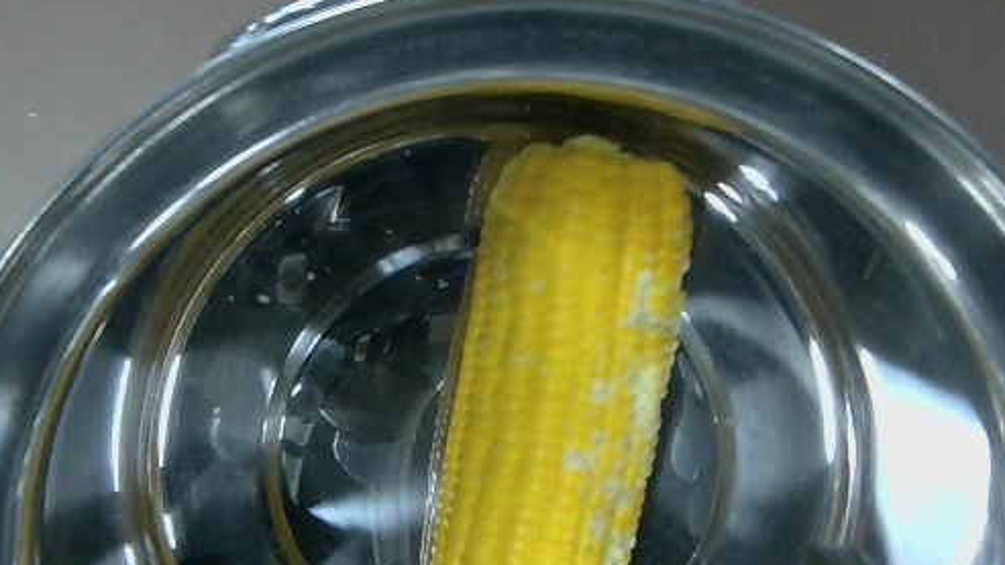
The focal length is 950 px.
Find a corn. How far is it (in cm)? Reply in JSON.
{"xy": [575, 300], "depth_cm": 21.6}
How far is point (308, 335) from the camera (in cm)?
26.3
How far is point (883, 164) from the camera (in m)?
0.180
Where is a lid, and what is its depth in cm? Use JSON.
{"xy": [198, 362], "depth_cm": 24.9}
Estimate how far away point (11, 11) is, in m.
0.299
